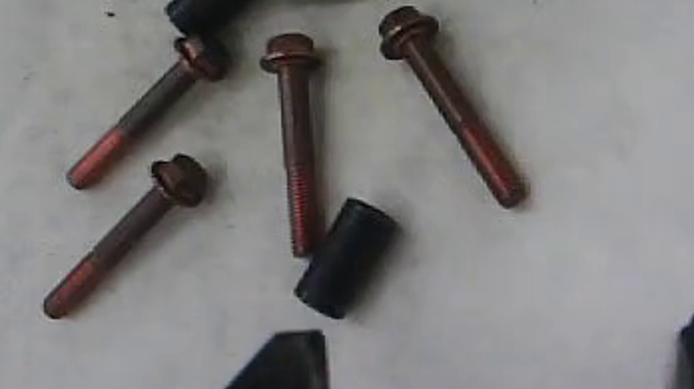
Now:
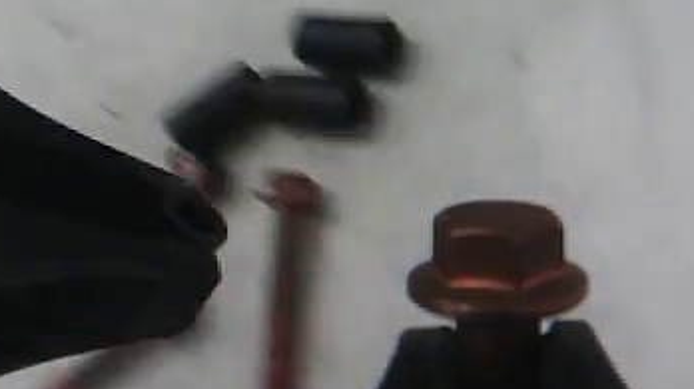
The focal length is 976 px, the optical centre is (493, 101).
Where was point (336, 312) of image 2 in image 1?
[348, 159]
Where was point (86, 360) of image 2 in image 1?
[115, 239]
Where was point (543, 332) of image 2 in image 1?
on the gripper
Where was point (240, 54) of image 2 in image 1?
out of view
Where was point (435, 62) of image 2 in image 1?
out of view
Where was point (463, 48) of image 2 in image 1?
out of view
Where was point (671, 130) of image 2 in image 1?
out of view
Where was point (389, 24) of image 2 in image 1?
out of view
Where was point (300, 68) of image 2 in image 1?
out of view
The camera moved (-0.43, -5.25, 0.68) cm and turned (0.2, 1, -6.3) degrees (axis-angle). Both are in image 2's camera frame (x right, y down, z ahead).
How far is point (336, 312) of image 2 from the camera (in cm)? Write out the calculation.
Match in image 1: (348, 159)
Lens distortion: small
Without the rotation = (348, 159) rotated by (-0.2, -1, 6.3) degrees = (325, 145)
Shift in y = 145 - 312 = -167 px
Pixels from centre = 145 - 101 = 44 px
Depth = (focal length * move down - pixels from centre * move ahead) / shift = (976 * (-5.25) - 44 * 0.68) / (-167) = (-5124 - 29.92) / (-167) = -5153.92 / (-167) = 30.9 cm
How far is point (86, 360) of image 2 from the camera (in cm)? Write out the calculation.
Match in image 1: (115, 239)
Lens distortion: small
Without the rotation = (115, 239) rotated by (-0.2, -1, 6.3) degrees = (82, 200)
Shift in y = 200 - 360 = -160 px
Pixels from centre = 200 - 101 = 99 px
Depth = (focal length * move down - pixels from centre * move ahead) / shift = (976 * (-5.25) - 99 * 0.68) / (-160) = (-5124 - 67.32) / (-160) = -5191.32 / (-160) = 32.4 cm
